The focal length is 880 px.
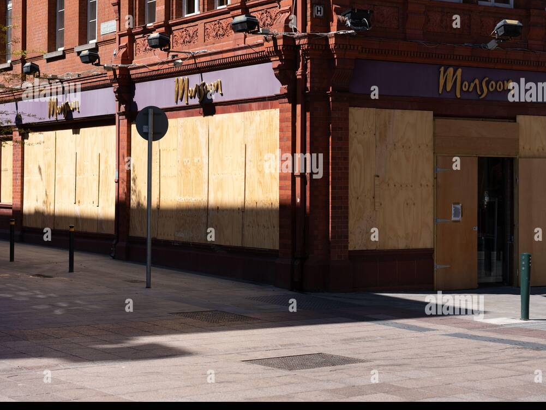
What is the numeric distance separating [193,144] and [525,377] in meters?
12.2

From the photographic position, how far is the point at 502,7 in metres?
17.8

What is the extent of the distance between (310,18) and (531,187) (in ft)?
19.2

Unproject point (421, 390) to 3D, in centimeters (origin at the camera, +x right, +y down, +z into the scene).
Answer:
(136, 170, 810)

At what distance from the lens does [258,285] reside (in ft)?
56.7

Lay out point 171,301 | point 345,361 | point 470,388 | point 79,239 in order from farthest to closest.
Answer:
1. point 79,239
2. point 171,301
3. point 345,361
4. point 470,388

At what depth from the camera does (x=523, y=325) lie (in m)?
12.8

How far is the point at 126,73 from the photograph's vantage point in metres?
21.6

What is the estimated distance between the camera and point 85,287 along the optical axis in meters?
16.3

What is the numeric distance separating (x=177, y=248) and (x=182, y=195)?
1.22 metres

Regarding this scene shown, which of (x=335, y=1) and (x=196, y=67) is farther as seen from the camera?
(x=196, y=67)

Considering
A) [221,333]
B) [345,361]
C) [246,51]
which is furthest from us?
[246,51]

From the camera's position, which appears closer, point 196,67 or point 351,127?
point 351,127

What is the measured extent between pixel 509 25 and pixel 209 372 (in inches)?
423

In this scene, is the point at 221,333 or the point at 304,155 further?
the point at 304,155

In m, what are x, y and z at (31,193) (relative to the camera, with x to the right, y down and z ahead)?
(-7.34, -0.35, 27.03)

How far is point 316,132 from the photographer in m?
16.2

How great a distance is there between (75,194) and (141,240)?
4.11 meters

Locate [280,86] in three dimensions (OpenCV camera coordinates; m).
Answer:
(0.14, -2.27, 16.95)

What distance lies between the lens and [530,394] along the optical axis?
7.93m

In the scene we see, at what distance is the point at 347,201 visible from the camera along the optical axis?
16255 millimetres

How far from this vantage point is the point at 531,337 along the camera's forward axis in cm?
1162

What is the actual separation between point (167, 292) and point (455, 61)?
7.13 m
